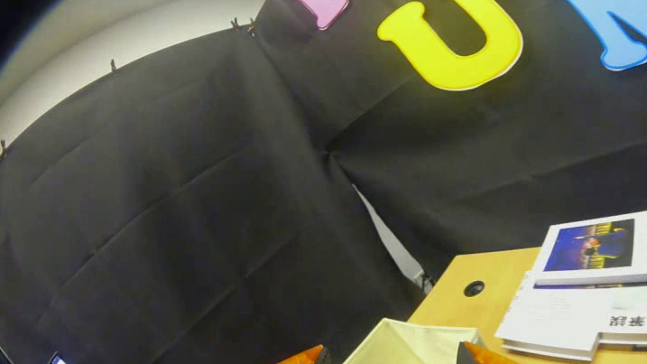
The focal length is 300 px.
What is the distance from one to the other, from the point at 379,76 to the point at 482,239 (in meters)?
0.618

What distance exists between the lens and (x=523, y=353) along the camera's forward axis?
31.7 centimetres

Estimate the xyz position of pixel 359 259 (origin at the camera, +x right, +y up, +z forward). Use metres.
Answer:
(0.127, -0.323, 1.038)

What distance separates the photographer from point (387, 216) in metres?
1.026

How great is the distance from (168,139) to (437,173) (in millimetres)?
959

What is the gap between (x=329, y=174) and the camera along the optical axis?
3.624 ft

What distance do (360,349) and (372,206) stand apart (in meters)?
0.759

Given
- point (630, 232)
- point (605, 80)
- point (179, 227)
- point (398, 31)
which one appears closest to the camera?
point (630, 232)

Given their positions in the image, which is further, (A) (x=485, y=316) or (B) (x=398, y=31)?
(B) (x=398, y=31)

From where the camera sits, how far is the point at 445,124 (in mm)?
708

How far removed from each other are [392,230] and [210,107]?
0.917 m

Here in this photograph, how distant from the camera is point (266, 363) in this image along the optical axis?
83.3 centimetres

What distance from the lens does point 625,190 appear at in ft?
1.228

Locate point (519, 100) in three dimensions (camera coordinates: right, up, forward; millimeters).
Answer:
(403, 226, 522)

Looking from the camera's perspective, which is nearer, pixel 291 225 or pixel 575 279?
pixel 575 279

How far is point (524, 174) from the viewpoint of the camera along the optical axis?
57.9cm

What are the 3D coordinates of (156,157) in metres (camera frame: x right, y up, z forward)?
(-0.626, 0.134, 0.979)

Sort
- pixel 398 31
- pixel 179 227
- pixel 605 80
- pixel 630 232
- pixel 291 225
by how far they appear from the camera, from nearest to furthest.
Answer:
pixel 630 232, pixel 605 80, pixel 398 31, pixel 179 227, pixel 291 225

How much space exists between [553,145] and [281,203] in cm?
87.7

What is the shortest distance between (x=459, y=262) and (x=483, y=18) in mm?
744

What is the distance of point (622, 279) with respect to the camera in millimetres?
228

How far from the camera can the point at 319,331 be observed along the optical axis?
92.5 cm

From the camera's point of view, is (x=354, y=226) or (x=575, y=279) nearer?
(x=575, y=279)
